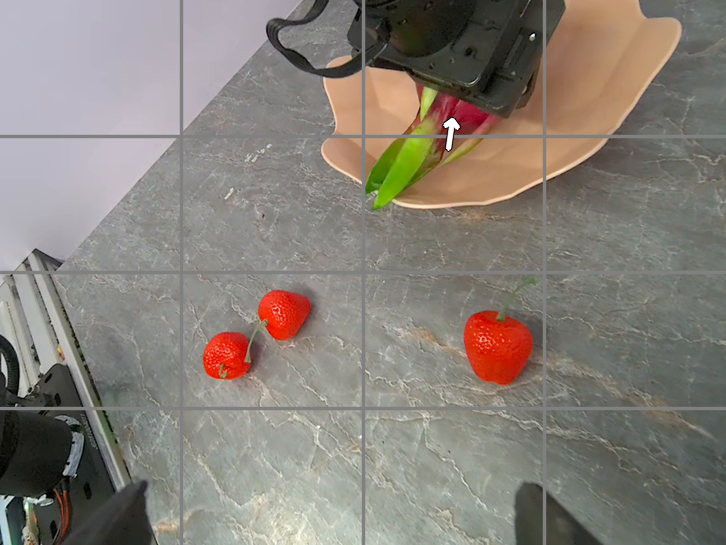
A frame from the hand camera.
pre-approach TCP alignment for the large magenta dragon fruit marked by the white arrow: Right: 9.8 cm / up: 3.6 cm.
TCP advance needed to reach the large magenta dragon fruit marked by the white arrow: 27.0 cm.
